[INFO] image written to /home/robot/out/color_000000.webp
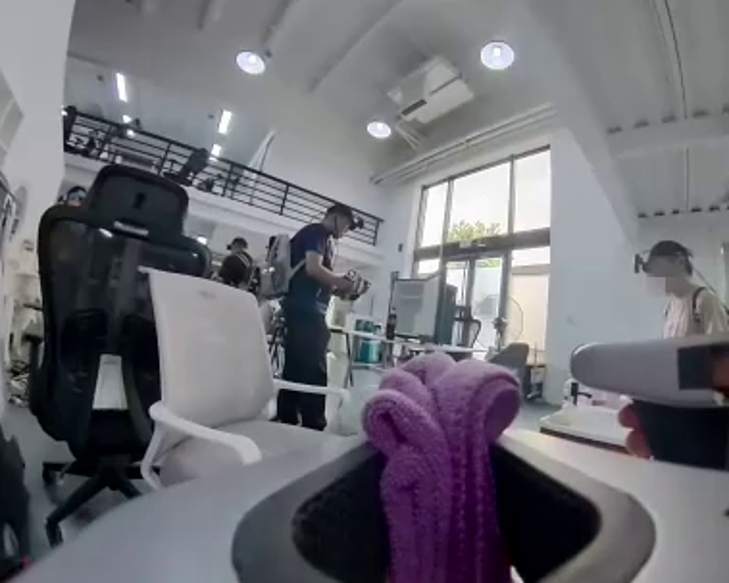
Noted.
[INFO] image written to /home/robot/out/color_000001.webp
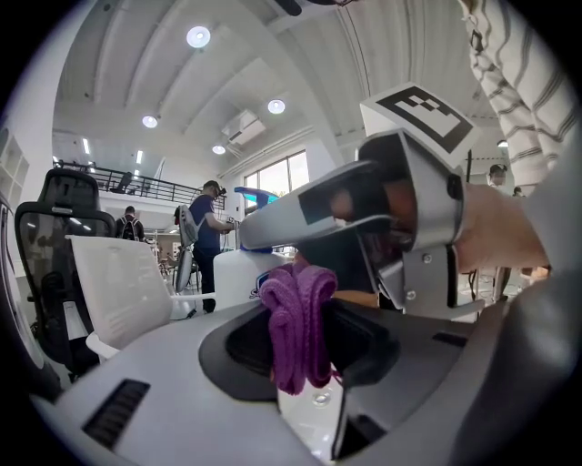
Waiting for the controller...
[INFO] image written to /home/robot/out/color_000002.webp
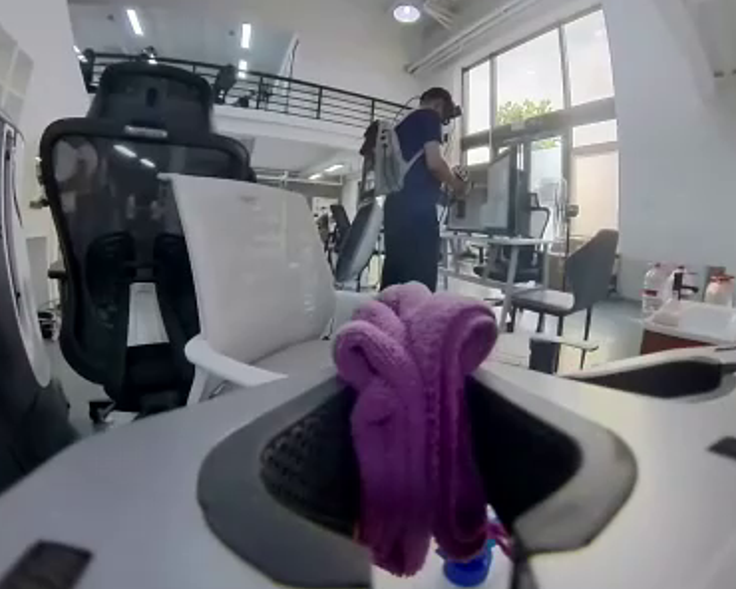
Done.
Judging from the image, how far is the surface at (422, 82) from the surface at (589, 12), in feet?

12.8

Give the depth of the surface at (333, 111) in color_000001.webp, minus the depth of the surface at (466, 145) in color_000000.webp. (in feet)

-11.3

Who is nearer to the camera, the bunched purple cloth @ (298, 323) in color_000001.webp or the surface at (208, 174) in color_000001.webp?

bunched purple cloth @ (298, 323) in color_000001.webp

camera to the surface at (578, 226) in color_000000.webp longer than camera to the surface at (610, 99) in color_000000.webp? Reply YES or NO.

YES

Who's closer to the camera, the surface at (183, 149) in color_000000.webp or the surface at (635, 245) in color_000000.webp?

surface at (635, 245) in color_000000.webp

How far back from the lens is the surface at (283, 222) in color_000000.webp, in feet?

19.5

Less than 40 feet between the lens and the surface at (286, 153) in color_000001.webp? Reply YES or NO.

YES

